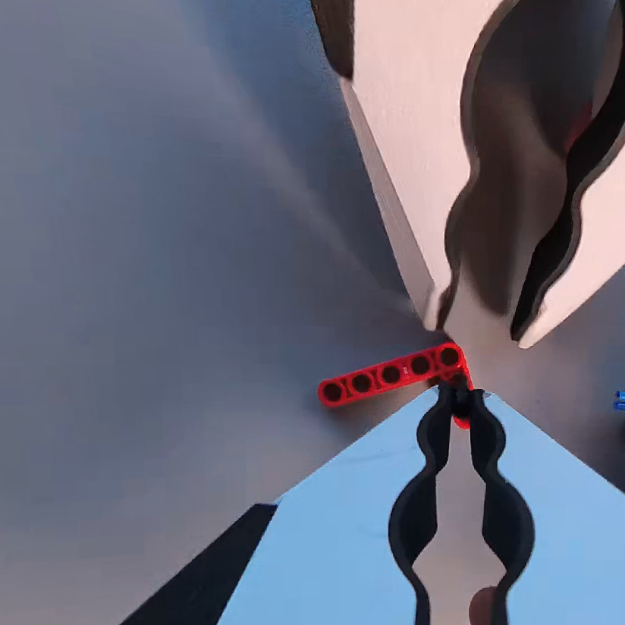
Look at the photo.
Point column 585, row 481 lies at roughly 9 centimeters from the camera.
The range from the camera to point column 8, row 26 is 18 centimeters.
The distance from the camera to point column 436, row 577 is 16 centimeters.
Comparing point column 215, row 301 and point column 419, row 436, the more distant object is point column 215, row 301.
The actual distance between point column 585, row 481 and point column 419, row 436 is close to 3 centimeters.
Straight-line distance, point column 396, row 303 to point column 436, row 577: 8 centimeters.
The depth at point column 396, row 303 is 17 centimeters.
The estimated depth of point column 211, row 111 from the camera is 18 centimeters.
